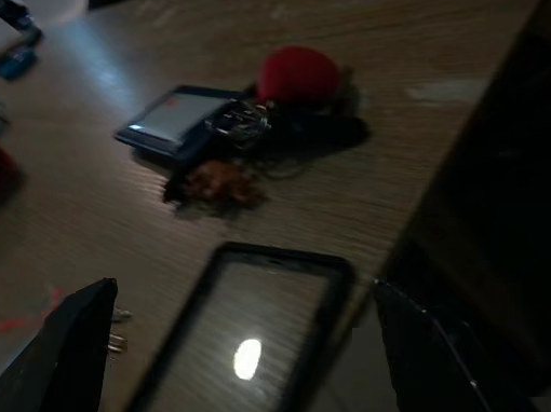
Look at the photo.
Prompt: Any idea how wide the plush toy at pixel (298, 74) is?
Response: ~4.2 cm

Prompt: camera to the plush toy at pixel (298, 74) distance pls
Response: ~22.0 cm

